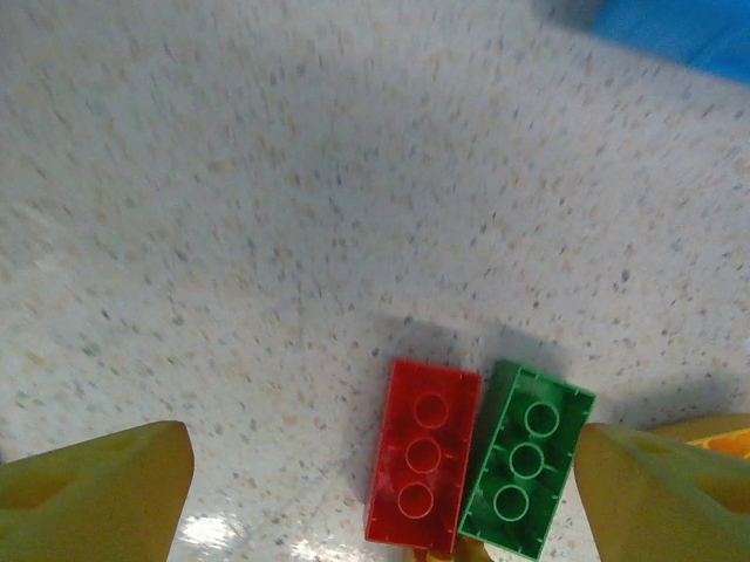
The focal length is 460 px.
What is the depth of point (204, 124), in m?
0.187
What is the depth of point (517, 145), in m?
0.194
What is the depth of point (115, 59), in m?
0.186
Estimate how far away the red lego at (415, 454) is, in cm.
17.1
